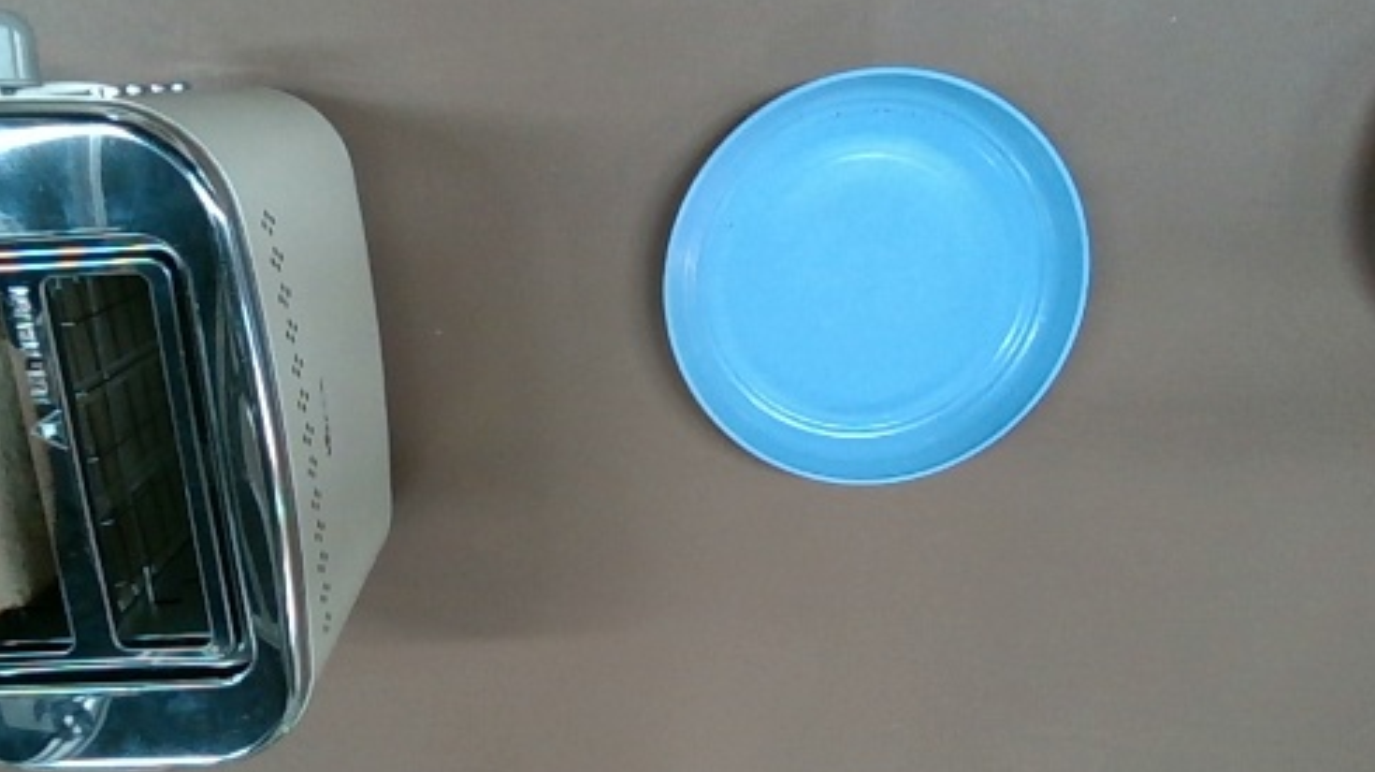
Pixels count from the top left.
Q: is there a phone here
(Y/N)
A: N
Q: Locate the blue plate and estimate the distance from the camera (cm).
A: (879,273), 52.5cm
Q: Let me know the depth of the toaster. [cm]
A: It's about 39.9cm away.
